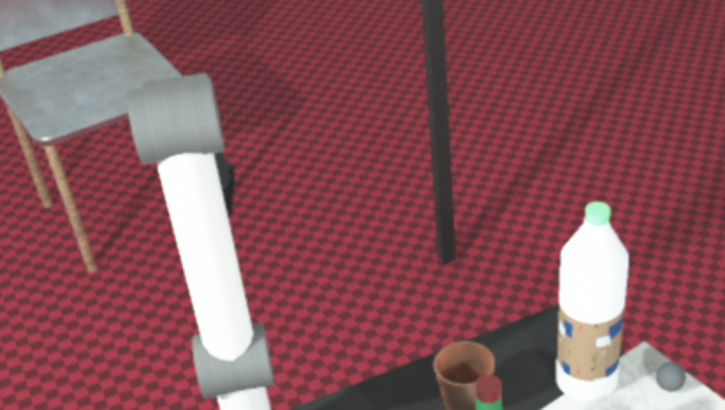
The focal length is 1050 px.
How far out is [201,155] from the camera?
3.788ft

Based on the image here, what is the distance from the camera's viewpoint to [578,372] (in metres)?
1.430

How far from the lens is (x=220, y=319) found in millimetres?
1254

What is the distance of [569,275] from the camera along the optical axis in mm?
1341

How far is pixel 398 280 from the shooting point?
2.962 metres

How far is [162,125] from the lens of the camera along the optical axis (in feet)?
3.665

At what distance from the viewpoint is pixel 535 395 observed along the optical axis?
1482mm
